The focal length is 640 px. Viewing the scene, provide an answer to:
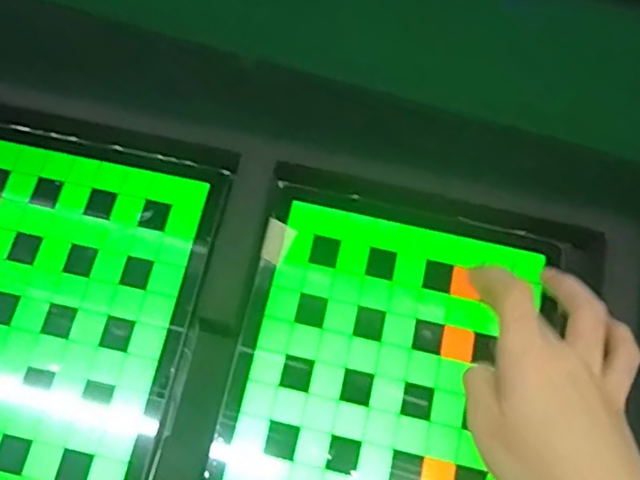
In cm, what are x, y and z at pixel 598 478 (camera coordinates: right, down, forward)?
(10.9, 9.5, 25.1)

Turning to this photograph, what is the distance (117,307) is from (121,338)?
17 millimetres

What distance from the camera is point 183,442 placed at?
0.31 meters

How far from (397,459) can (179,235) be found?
6.69 inches

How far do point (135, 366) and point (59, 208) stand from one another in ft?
0.34

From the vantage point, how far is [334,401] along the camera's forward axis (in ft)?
1.08

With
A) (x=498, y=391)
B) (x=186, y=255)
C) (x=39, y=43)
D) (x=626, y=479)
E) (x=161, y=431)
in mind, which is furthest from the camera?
(x=39, y=43)

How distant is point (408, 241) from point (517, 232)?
0.218ft

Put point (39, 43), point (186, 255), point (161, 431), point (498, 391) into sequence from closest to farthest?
1. point (498, 391)
2. point (161, 431)
3. point (186, 255)
4. point (39, 43)

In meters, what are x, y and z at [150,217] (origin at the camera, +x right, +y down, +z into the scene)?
(-0.097, -0.012, 0.362)

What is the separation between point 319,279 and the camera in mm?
358

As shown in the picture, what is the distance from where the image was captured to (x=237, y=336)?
33.6 centimetres

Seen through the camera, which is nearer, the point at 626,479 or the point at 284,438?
the point at 626,479

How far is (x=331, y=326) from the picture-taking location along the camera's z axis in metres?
0.35

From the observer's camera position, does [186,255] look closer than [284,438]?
No

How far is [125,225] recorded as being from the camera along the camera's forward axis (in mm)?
359

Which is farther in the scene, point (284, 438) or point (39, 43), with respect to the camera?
point (39, 43)

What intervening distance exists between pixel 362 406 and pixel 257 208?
0.12 meters

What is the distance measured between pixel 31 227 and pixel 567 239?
1.001 feet

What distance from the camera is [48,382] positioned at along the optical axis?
320 mm

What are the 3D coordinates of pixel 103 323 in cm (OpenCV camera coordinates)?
(-11.6, 4.5, 33.3)

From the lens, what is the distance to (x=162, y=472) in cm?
30.5

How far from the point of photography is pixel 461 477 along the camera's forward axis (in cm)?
32.0
